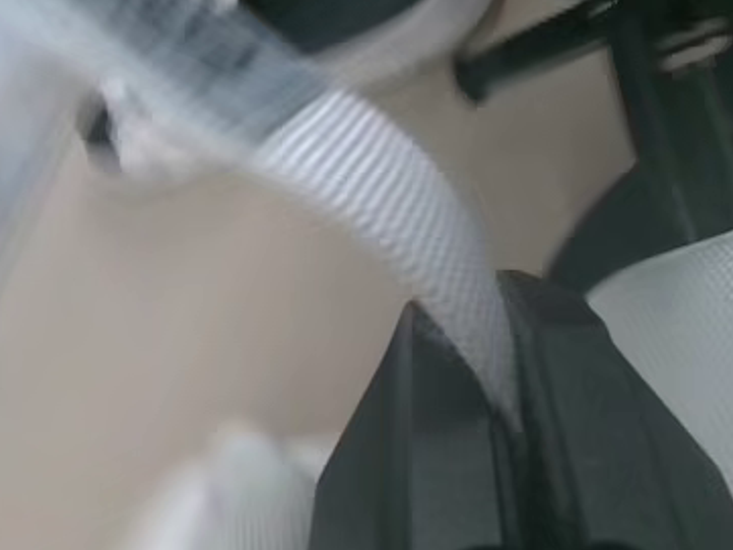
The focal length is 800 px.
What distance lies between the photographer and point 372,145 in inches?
2.53

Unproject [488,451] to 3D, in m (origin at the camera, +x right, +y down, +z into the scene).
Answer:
(0.010, 0.014, 0.063)

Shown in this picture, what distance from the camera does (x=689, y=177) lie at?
155 mm

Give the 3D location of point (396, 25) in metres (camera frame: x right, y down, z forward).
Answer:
(0.012, -0.096, 0.307)

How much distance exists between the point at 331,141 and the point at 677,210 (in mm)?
114

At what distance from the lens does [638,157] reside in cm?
16.5

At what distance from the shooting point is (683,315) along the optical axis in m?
0.135

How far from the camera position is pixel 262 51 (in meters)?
0.063

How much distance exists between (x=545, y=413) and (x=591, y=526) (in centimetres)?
1.0

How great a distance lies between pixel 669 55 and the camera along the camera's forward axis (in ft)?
0.528

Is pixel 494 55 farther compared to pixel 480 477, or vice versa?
pixel 494 55

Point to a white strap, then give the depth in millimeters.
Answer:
(376, 193), 64 millimeters

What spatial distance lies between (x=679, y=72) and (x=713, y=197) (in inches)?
1.10

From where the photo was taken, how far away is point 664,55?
16.1 cm

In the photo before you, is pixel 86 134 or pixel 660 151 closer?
pixel 660 151

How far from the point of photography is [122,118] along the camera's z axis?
0.401 m

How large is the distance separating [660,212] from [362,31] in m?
0.191
